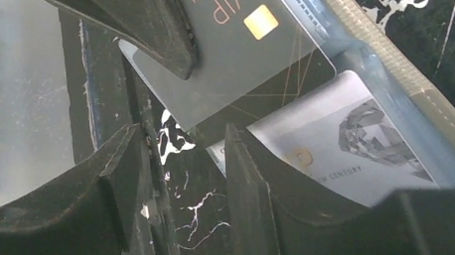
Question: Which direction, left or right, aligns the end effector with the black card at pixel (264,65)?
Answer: Right.

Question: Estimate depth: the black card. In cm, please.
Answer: ~14.9 cm.

